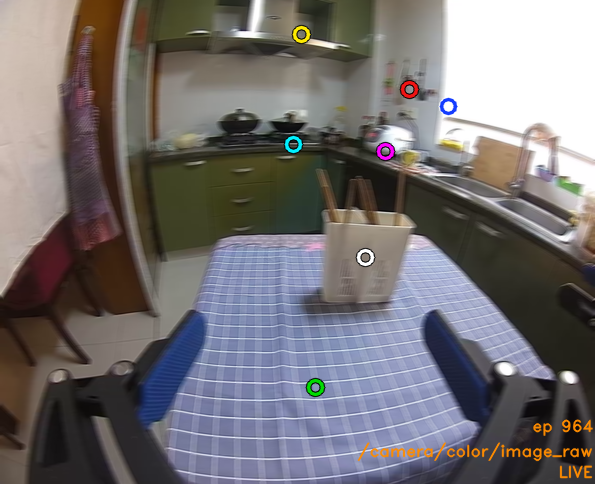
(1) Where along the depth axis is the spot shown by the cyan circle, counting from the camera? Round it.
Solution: 183 cm
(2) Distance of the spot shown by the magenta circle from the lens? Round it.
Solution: 163 cm
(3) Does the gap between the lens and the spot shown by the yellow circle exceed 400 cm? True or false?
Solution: False
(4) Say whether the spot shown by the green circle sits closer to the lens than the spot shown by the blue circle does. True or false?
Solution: True
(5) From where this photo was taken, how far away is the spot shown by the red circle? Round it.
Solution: 164 cm
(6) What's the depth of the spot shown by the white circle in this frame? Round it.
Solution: 42 cm
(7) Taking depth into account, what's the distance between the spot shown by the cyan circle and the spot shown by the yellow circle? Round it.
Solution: 119 cm
